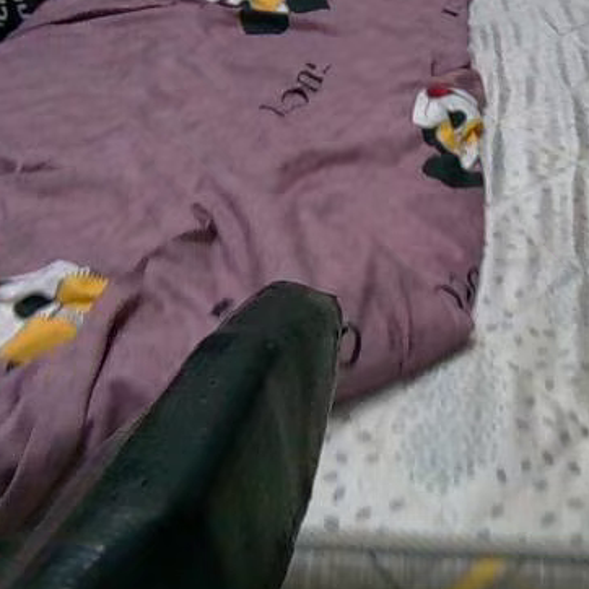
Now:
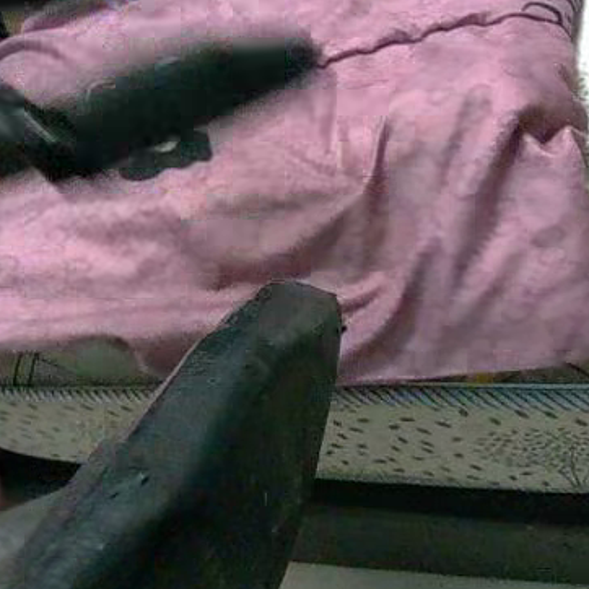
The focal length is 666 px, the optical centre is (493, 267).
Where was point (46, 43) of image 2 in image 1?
out of view
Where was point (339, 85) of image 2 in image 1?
hidden
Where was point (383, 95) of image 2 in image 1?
hidden
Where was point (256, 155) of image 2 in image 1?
hidden
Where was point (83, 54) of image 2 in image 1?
out of view
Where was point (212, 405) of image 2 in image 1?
on the gripper
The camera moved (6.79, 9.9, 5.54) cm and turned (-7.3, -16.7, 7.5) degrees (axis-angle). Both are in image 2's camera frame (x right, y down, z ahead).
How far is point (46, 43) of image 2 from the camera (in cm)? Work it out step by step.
Same point in image 1: out of view, so can't triangulate
Estimated depth: about 50.5 cm
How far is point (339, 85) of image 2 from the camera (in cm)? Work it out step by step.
Same point in image 1: hidden, so can't triangulate
Estimated depth: about 32.7 cm
